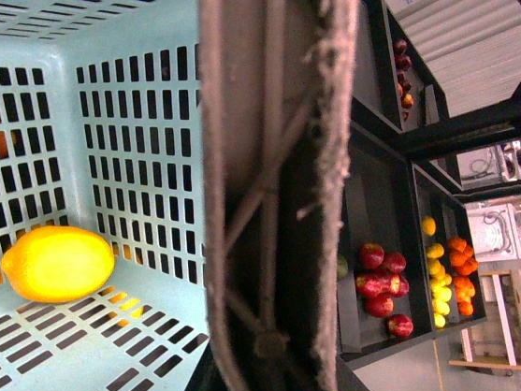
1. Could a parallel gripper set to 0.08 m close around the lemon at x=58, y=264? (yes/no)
yes
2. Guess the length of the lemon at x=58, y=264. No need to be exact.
0.08 m
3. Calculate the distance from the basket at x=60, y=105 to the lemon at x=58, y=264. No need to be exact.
0.13 m
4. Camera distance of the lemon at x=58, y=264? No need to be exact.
0.28 m
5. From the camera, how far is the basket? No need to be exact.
0.31 m
